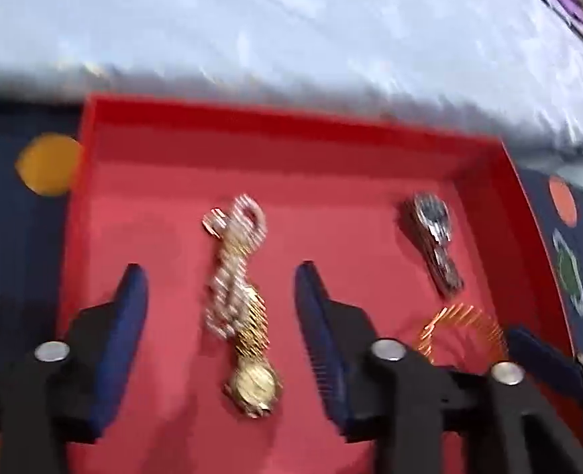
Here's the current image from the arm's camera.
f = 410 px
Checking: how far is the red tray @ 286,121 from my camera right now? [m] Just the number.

0.183

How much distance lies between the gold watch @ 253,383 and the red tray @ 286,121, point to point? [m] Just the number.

0.116

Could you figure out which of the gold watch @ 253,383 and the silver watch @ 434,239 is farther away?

silver watch

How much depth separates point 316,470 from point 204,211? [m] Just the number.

0.030

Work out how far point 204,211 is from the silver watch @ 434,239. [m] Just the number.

0.127

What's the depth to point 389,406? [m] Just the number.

0.073

